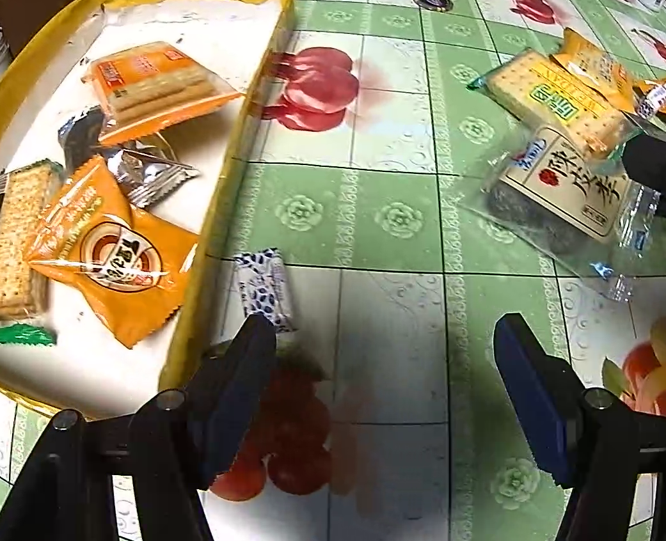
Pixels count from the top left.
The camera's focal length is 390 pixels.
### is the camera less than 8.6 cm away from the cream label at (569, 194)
No

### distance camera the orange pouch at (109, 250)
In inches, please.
6.1 in

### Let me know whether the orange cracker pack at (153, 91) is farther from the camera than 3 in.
Yes

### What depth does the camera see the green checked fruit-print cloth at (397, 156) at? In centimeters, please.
20.5 cm

